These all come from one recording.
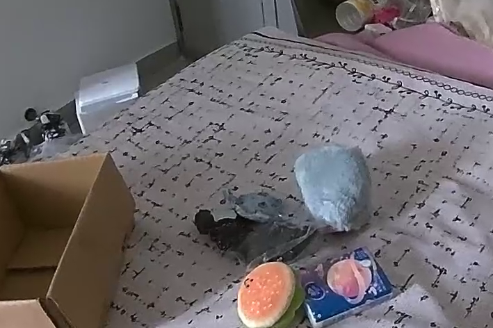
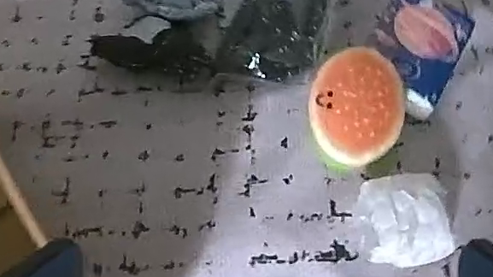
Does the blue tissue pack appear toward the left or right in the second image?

right

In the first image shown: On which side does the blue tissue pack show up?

right

